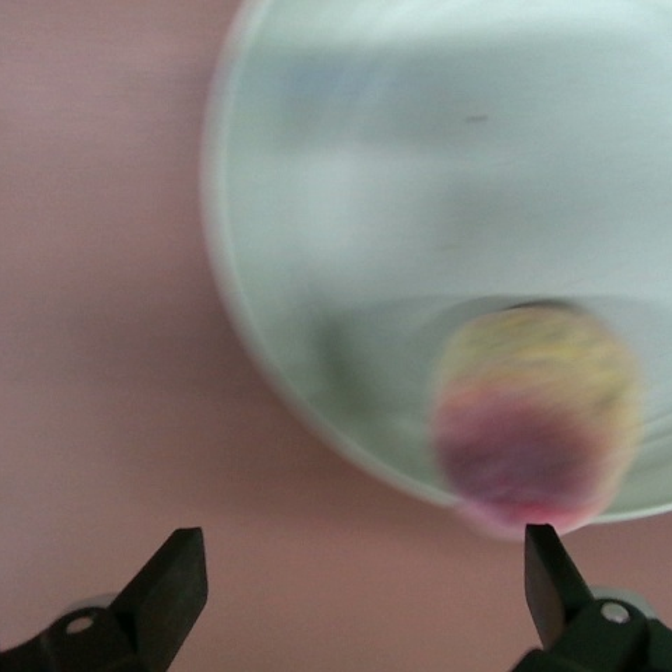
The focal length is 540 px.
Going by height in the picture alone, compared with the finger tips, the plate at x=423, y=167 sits higher.
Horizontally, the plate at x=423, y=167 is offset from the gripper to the right.
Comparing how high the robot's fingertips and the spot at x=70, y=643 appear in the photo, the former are higher.
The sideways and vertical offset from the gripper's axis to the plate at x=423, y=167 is 0.019 m right and 0.115 m up.
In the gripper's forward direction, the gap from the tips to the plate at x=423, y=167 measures 0.037 m.
